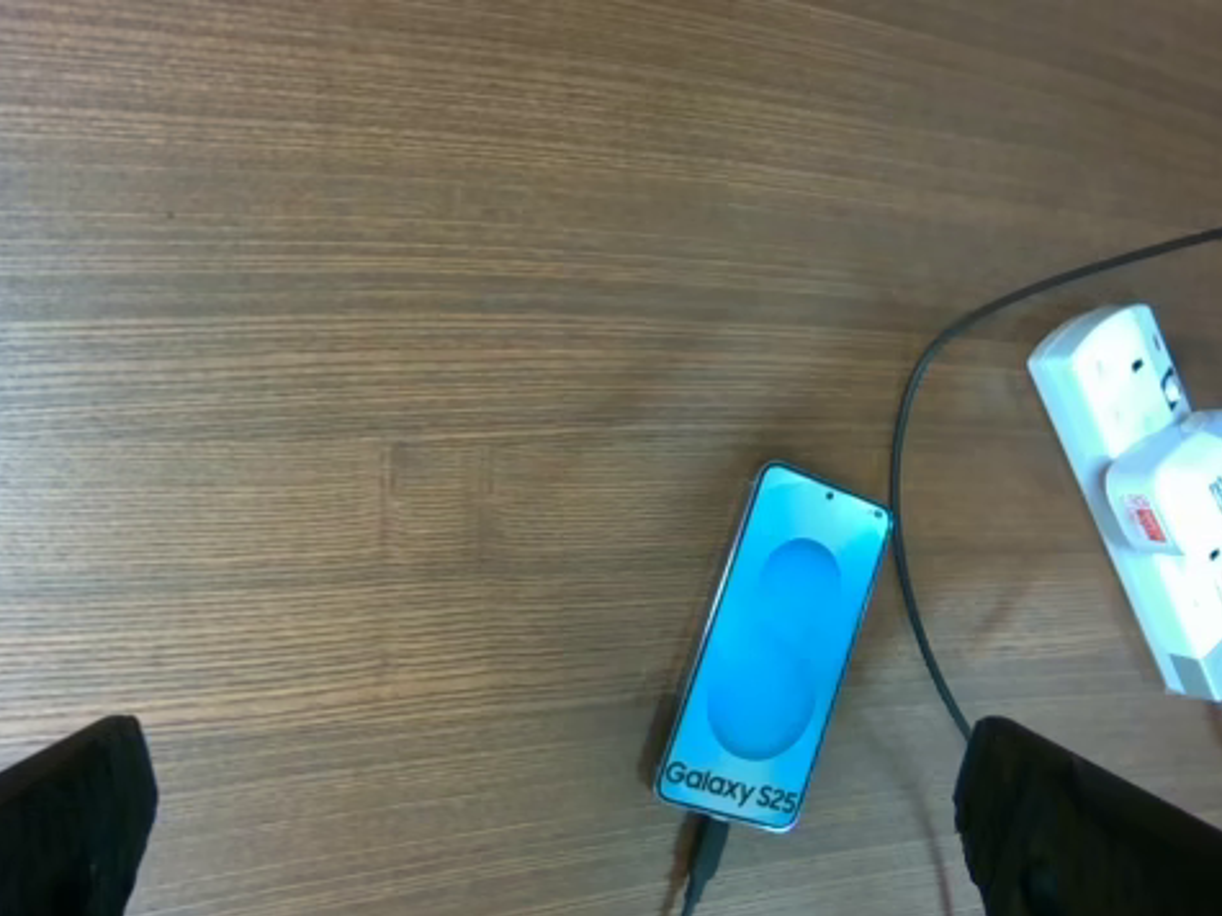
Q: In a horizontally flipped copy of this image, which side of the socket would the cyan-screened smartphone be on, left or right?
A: Right.
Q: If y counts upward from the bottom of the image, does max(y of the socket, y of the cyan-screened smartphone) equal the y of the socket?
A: Yes.
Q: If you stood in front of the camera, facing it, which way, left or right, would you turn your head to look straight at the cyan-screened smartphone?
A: Left.
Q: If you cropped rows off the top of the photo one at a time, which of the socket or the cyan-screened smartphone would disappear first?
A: The socket.
